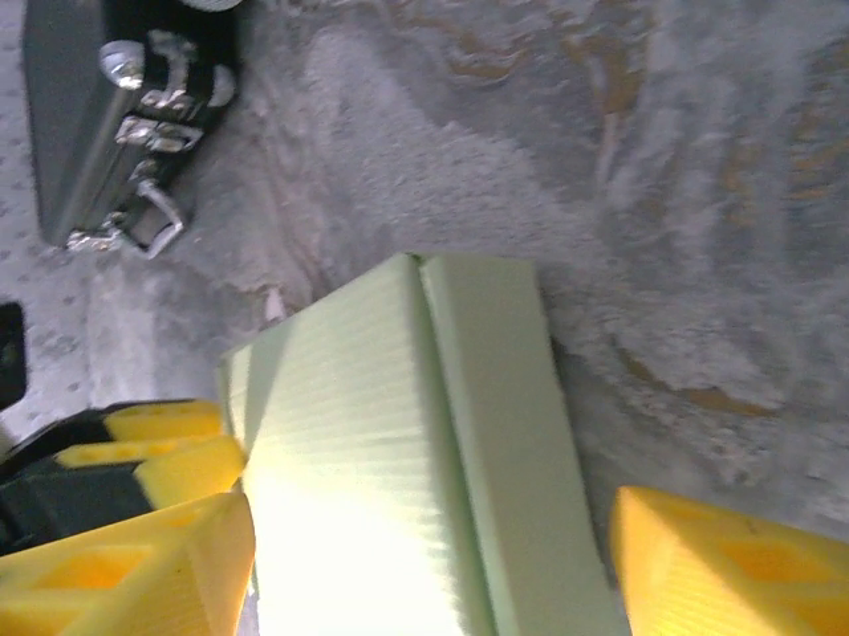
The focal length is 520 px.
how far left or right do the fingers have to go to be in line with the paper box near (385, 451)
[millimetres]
left by 11

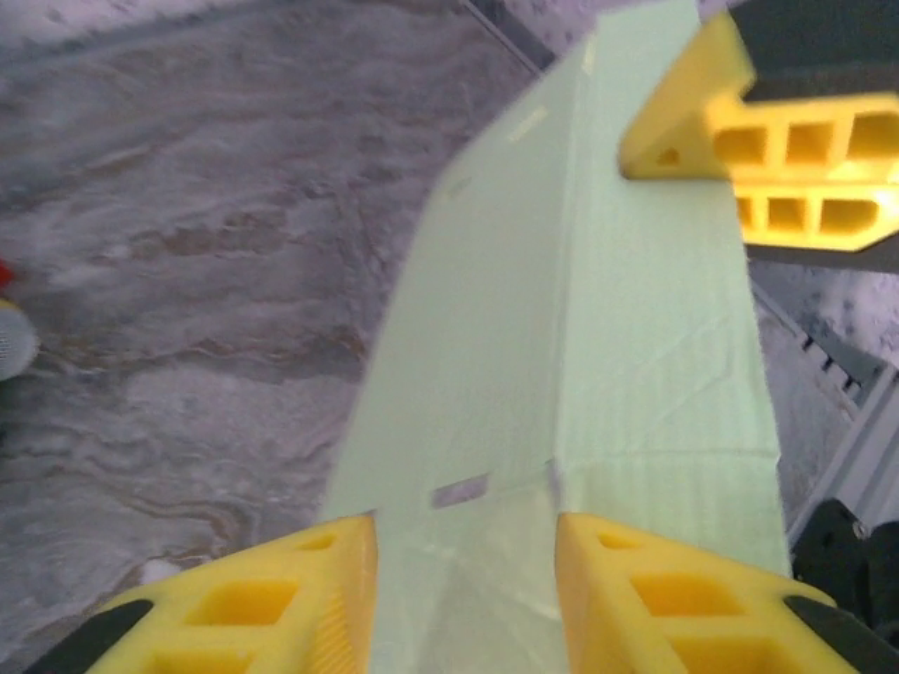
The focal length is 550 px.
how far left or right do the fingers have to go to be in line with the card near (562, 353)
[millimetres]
right by 20

